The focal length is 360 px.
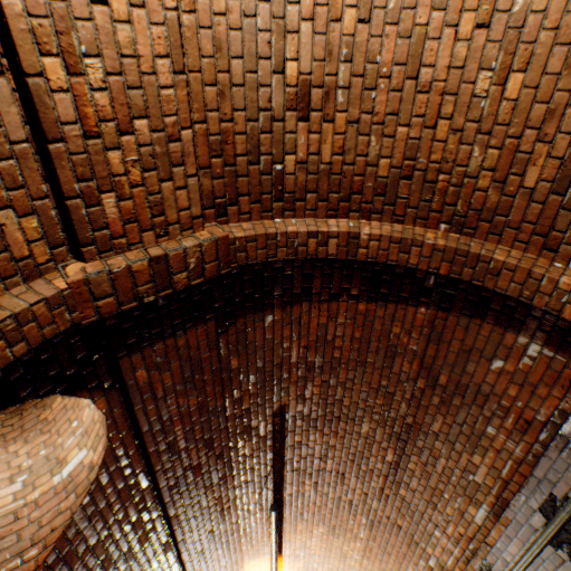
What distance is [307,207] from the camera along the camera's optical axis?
117 inches

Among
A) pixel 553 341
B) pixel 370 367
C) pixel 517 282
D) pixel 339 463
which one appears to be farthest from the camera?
pixel 339 463

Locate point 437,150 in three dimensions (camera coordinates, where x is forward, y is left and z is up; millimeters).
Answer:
(2545, -1134, 1012)

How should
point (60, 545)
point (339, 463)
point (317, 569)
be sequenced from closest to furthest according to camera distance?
point (60, 545), point (339, 463), point (317, 569)

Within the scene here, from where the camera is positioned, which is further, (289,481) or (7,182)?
(289,481)

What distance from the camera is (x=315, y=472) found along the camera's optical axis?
533 centimetres

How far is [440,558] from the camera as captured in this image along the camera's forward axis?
4920 mm

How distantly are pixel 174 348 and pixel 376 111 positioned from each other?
8.11ft

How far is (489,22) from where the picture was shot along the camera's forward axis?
6.71ft

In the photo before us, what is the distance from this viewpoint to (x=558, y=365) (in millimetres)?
2758

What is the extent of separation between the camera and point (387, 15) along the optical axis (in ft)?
7.12

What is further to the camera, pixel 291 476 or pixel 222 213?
pixel 291 476

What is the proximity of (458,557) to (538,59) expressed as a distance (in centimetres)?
548

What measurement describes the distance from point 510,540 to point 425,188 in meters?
3.85

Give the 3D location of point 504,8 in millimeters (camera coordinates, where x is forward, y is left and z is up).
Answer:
(1980, -1320, 1672)

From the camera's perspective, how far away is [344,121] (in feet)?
8.42

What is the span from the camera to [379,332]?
366cm

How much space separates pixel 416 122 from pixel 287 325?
221cm

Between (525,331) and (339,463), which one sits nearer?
(525,331)

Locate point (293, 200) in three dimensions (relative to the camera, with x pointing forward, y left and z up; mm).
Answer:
(2916, -70, 711)

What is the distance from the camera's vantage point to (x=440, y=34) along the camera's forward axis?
216 centimetres

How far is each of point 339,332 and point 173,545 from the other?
3.56 meters

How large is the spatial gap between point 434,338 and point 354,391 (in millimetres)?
1259
